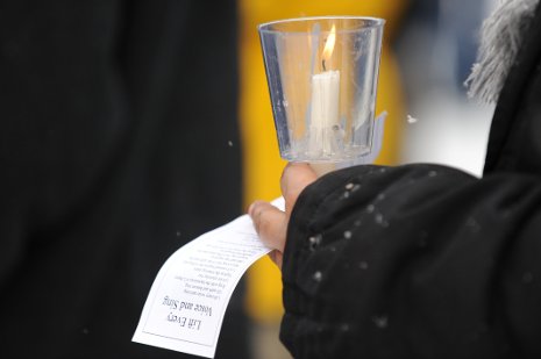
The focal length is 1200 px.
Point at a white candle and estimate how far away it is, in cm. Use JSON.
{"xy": [324, 106], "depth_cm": 70.1}
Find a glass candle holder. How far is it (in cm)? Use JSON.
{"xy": [322, 85], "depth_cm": 69.9}
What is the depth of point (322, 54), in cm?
70.2
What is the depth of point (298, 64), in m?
0.71
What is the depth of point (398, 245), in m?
0.60
